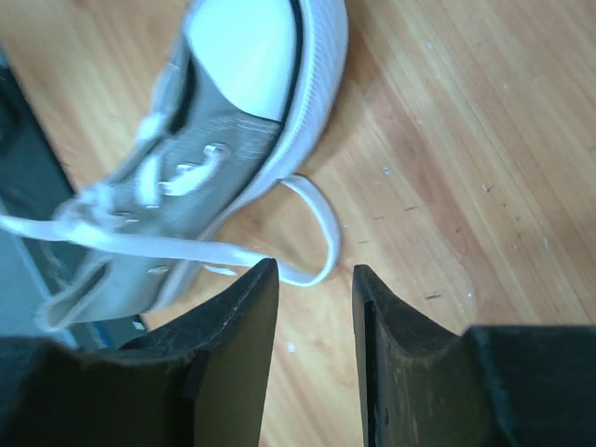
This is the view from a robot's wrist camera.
**Question:** How far away from the viewer does pixel column 117, row 38 sit in centimetres? Answer in a sentence.
**Answer:** It's 27.1 cm away.

**Question:** How far does the camera sit from pixel column 24, row 32 in centimetres? Tell me briefly.
**Answer:** About 33.2 cm from the camera.

**Question:** Which object lies further away from the lens, pixel column 78, row 169 or pixel column 250, row 397? Answer in a sentence.
**Answer:** Pixel column 78, row 169 is more distant.

